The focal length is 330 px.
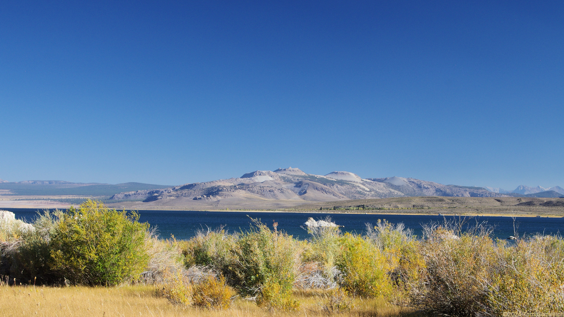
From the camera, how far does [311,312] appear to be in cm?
764

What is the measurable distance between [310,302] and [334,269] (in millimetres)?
4834

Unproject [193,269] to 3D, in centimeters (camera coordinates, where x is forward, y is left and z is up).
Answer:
(1390, 379, -474)

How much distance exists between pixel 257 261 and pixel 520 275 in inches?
251

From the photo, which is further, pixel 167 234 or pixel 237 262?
pixel 167 234

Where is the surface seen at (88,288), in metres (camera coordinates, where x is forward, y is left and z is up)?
(10.43, 6.22, -4.17)

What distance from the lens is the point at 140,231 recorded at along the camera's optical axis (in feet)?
39.3

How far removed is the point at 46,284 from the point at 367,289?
1168cm

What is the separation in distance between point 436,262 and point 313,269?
27.0 feet

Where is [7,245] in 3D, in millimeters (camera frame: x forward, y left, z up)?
(14266, 12069, -3812)

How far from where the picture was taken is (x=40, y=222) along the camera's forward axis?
15.8 metres

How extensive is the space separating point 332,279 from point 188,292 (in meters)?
6.73

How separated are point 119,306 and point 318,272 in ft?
26.5

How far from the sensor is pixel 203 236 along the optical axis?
17.3 m

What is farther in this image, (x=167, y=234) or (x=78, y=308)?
(x=167, y=234)

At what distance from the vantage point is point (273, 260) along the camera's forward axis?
31.2ft

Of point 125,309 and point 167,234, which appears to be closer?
point 125,309

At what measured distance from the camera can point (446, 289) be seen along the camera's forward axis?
20.7 feet

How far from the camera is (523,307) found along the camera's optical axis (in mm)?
4699

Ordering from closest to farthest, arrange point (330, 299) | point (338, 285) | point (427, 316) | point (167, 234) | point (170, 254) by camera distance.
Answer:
point (427, 316), point (330, 299), point (338, 285), point (170, 254), point (167, 234)

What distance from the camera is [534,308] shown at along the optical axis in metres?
4.60

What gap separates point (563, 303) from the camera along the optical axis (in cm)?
454

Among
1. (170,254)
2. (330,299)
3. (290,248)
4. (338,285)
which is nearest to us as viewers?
(330,299)
